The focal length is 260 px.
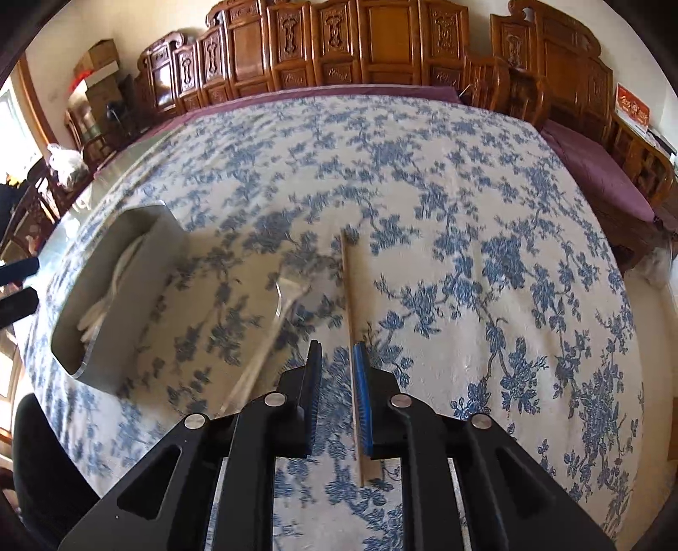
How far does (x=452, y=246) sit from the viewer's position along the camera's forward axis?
0.221m

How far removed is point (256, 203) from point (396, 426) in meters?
0.282

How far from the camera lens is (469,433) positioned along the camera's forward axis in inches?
2.35

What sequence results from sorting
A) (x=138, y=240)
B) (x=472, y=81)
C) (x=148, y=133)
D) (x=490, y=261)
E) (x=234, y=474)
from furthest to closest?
(x=148, y=133), (x=472, y=81), (x=138, y=240), (x=490, y=261), (x=234, y=474)

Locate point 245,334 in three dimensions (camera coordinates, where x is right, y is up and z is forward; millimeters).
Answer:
(-73, -38, 196)

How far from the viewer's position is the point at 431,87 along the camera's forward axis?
81.3 cm

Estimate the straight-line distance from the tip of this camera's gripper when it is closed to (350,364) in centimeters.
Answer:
5.0

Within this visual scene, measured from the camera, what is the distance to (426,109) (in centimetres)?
41.7

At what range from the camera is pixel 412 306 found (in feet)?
0.636

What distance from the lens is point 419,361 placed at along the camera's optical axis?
0.557 ft

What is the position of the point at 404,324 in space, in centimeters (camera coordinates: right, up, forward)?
(5.0, -2.8, 18.7)

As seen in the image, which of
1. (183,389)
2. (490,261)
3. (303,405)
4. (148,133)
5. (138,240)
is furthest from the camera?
(148,133)

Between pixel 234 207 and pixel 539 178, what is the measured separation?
42.7 cm

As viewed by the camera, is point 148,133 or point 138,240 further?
point 148,133

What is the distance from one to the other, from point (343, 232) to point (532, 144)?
0.431 m

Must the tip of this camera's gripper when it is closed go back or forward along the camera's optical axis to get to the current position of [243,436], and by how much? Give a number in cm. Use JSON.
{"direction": "back", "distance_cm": 7.1}

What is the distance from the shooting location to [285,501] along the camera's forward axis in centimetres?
12.5

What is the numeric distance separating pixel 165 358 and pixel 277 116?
1.656 feet

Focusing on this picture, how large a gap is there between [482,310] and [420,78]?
114.7 cm

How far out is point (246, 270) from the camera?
232 millimetres

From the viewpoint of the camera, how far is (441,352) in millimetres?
171

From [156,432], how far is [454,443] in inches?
8.64

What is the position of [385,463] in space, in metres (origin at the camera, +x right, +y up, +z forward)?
(0.031, -0.111, 0.135)

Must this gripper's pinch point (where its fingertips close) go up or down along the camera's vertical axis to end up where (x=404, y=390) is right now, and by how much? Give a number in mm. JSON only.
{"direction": "down", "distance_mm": 33}

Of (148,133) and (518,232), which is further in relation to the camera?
(148,133)

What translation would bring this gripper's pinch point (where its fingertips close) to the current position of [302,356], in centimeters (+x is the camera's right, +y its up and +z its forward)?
(-2.6, -1.4, 5.3)

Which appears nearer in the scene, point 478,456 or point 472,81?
point 478,456
